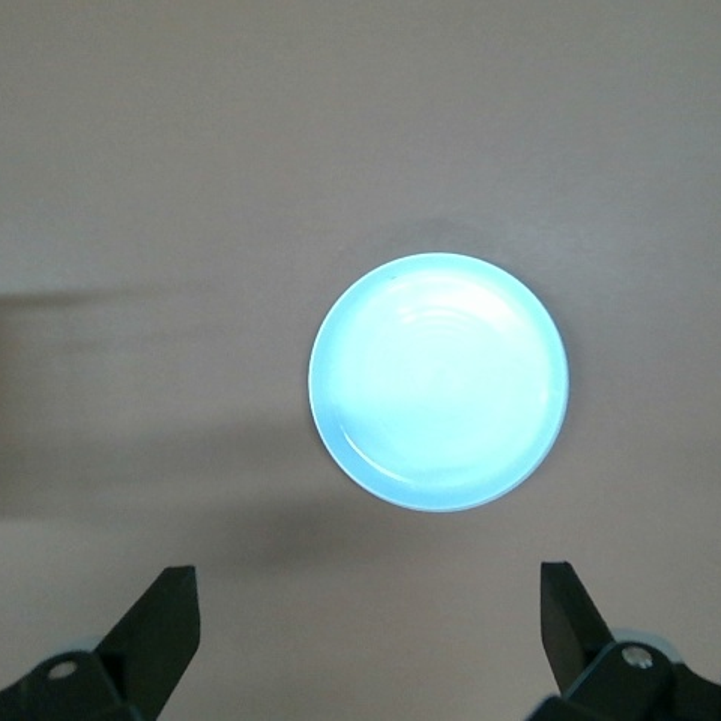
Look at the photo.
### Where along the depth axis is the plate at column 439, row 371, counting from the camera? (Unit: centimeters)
42.3 cm.

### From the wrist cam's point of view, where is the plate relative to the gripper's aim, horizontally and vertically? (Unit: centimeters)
3.6 cm to the right and 2.3 cm up.

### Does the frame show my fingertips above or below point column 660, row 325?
Below.

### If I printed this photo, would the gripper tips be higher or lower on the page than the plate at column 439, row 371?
Lower.

